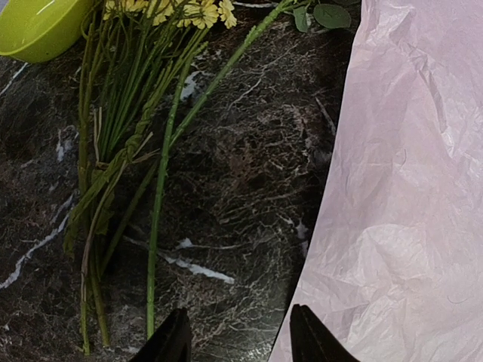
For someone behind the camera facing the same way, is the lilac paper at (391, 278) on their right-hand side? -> yes
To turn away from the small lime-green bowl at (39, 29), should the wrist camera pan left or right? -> right
